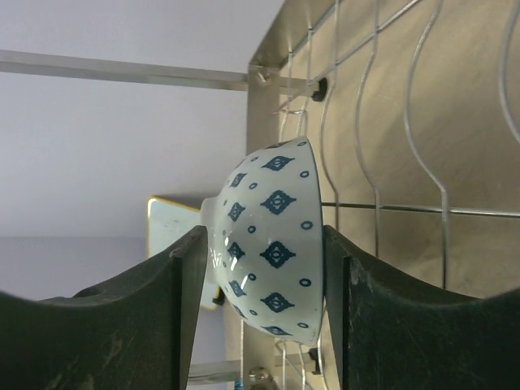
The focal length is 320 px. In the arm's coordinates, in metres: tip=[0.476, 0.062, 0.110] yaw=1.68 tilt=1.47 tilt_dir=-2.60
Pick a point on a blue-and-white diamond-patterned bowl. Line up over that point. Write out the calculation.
Blue-and-white diamond-patterned bowl: at (264, 219)
Where the gripper would land: (262, 233)
Gap right in the image ≈ 0.021 m
Gap up in the image ≈ 0.003 m
Image right, in the arm's axes = (cos(yaw), sin(yaw)) = (cos(1.68), sin(1.68)) = (-0.109, 0.994)
Image up, in the arm's axes = (-sin(yaw), cos(yaw)) = (-0.994, -0.109)
Move = gap right × image right + gap up × image up = 0.021 × (-0.109, 0.994) + 0.003 × (-0.994, -0.109) = (-0.005, 0.021) m
Goal = tip + move = (0.476, 0.062) + (-0.005, 0.021) = (0.471, 0.083) m
Length of the move = √((-0.005)² + 0.021²) = 0.022 m
Lined up before the move (within 0.02 m)? 0.022 ≥ 0.02, so no
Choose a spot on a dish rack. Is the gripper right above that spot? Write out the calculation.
Dish rack: at (401, 95)
Where the gripper would land: (262, 233)
Gap right in the image ≈ -0.009 m (measured parallel to the ground, though from here the point appears right of the landing spot)
Gap up in the image ≈ 0.092 m
Image right, in the arm's axes = (cos(yaw), sin(yaw)) = (cos(1.68), sin(1.68)) = (-0.109, 0.994)
Image up, in the arm's axes = (-sin(yaw), cos(yaw)) = (-0.994, -0.109)
Move = gap right × image right + gap up × image up = -0.009 × (-0.109, 0.994) + 0.092 × (-0.994, -0.109) = (-0.090, -0.019) m
Goal = tip + move = (0.476, 0.062) + (-0.090, -0.019) = (0.386, 0.043) m
Length of the move = √((-0.090)² + (-0.019)²) = 0.092 m
Lined up (within 0.02 m)? 0.092 ≥ 0.02, so no
